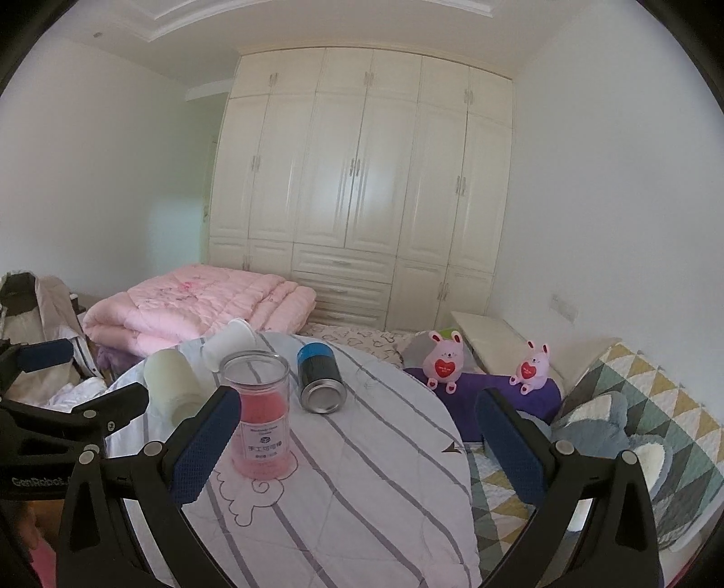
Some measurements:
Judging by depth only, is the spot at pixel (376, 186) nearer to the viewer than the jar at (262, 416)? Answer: no
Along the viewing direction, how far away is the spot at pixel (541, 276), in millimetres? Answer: 1333mm
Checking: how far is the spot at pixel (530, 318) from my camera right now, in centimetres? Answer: 140.3cm
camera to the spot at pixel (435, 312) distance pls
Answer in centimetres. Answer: 215.4cm
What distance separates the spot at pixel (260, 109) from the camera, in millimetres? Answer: 1753mm
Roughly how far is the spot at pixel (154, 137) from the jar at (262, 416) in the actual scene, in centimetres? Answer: 331.2cm
